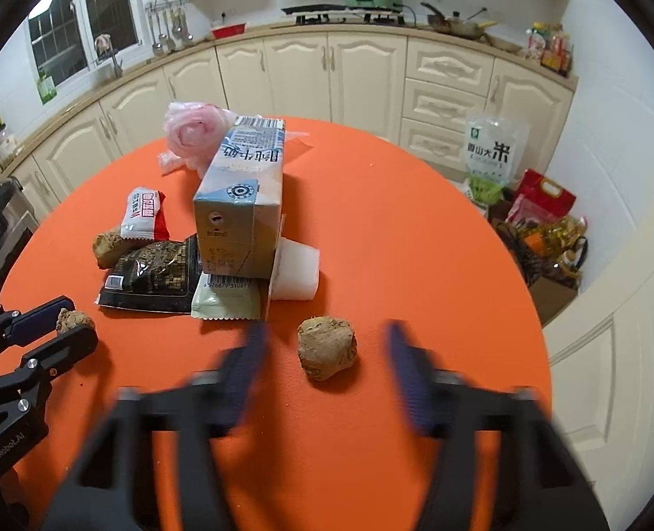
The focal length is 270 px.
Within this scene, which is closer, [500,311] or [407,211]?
[500,311]

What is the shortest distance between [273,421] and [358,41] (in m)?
1.42

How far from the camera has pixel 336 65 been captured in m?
1.08

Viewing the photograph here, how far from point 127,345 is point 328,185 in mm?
172

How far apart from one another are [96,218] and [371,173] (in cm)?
26.9

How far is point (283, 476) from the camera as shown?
0.08 metres

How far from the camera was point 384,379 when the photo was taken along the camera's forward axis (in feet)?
0.35

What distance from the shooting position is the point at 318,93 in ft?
4.11

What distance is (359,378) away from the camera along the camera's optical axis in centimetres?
10.9

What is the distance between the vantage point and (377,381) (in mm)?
107

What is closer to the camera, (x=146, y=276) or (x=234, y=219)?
(x=234, y=219)

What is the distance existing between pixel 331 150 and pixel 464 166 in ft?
4.26

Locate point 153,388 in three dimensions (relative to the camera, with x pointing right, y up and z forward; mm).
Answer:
(-88, -64, 104)

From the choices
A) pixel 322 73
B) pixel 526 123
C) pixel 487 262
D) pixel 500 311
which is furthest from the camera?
pixel 322 73

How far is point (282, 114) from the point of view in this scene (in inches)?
56.77

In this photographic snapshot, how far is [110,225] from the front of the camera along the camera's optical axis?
0.18 metres

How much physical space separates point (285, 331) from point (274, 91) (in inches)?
64.24

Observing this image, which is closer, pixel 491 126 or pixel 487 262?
pixel 487 262

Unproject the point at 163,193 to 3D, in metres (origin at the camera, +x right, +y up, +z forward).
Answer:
(-0.147, 0.064, 0.201)

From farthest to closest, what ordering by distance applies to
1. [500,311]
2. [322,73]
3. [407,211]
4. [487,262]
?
[322,73] > [407,211] > [487,262] > [500,311]

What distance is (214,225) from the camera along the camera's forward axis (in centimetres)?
10.5

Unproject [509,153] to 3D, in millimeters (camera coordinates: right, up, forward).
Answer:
(843, 510, 936)

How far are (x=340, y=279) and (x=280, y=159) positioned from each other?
0.07 metres
